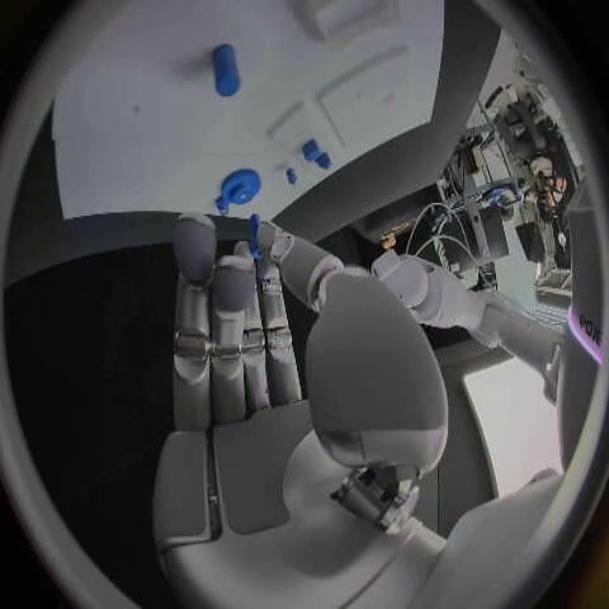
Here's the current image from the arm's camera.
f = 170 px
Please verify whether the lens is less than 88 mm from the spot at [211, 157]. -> nope
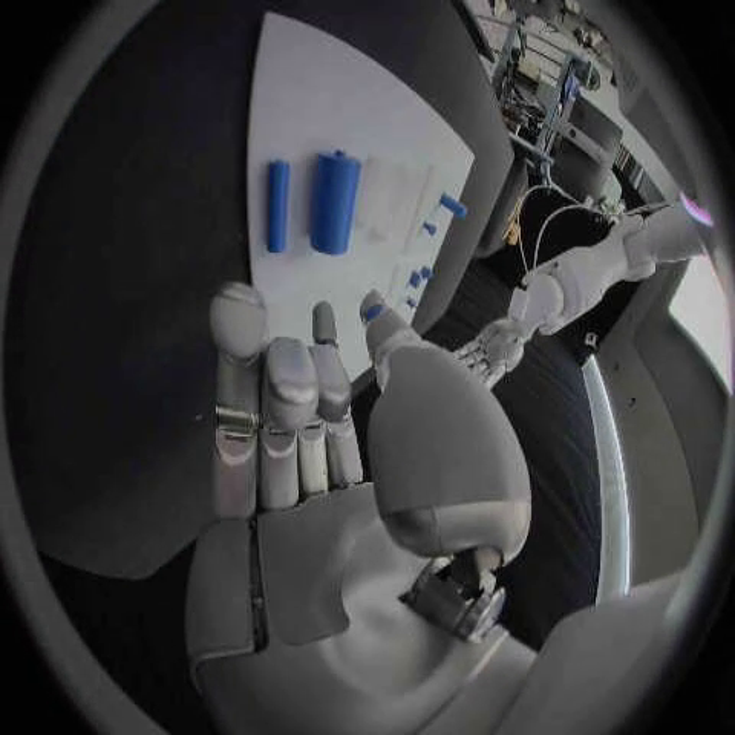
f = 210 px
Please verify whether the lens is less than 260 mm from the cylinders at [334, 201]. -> yep
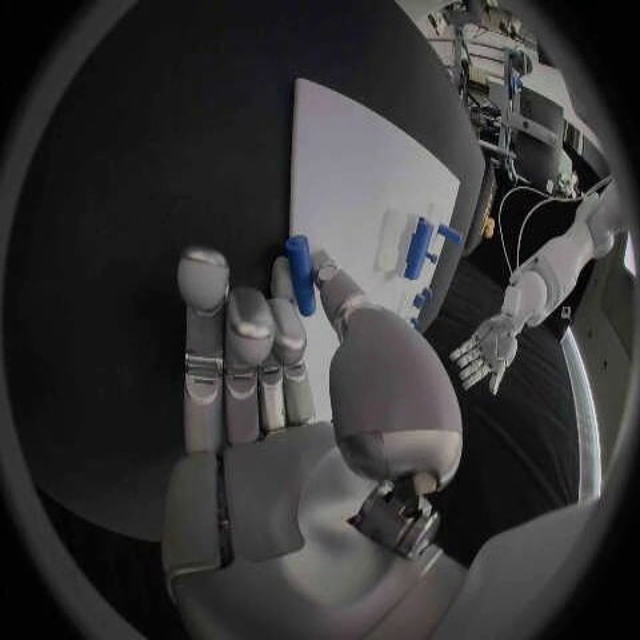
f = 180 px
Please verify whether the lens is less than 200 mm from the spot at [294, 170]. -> yep
